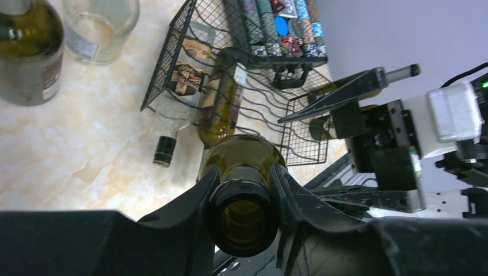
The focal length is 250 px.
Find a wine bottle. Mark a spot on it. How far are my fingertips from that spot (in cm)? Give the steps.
Where the fingertips would meet: pixel (248, 170), depth ≈ 14.9 cm
Wine bottle: pixel (221, 104), depth ≈ 47.4 cm
Ahead = object depth - fingertip depth = 47.4 - 14.9 = 32.5 cm
Right of the fingertips ≈ -5.1 cm
Down from the fingertips ≈ -8.2 cm
Total distance = √(ahead² + right² + down²) = √(32.5² + (-5.1)² + (-8.2)²) = 33.9 cm
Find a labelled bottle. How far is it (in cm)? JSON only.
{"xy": [176, 102], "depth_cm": 41.8}
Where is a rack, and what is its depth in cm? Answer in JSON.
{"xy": [283, 72], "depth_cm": 68.7}
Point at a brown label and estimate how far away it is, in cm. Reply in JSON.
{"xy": [185, 81], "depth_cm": 43.2}
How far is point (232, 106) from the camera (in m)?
0.481
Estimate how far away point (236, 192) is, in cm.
10.0
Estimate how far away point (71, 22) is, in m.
0.317
